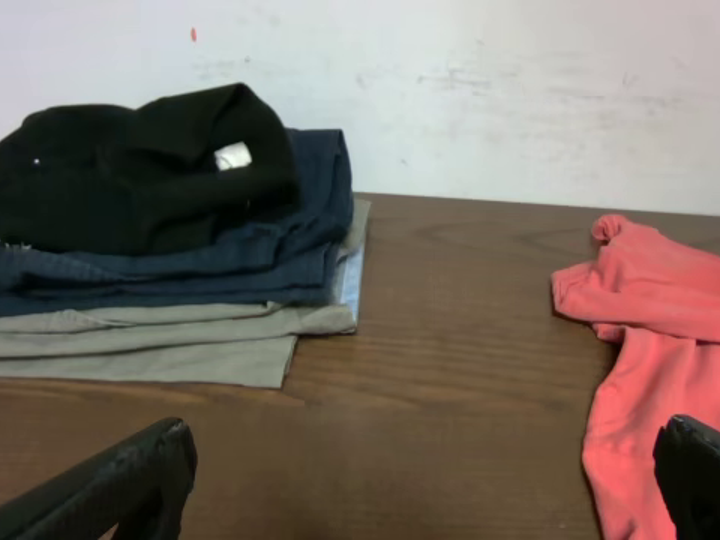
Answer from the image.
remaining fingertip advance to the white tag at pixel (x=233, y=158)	347 millimetres
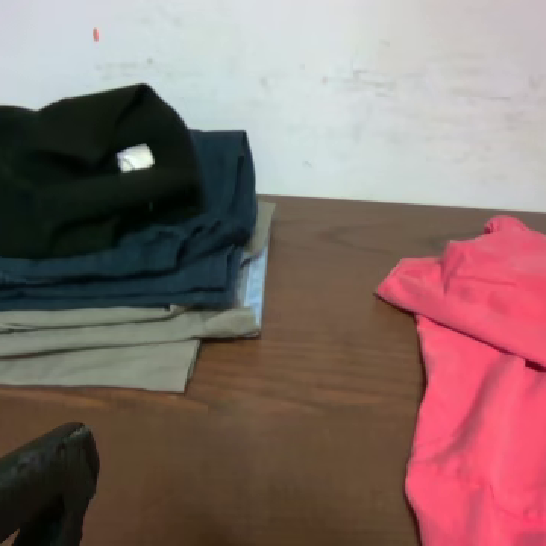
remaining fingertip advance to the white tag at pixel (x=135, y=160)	347 millimetres
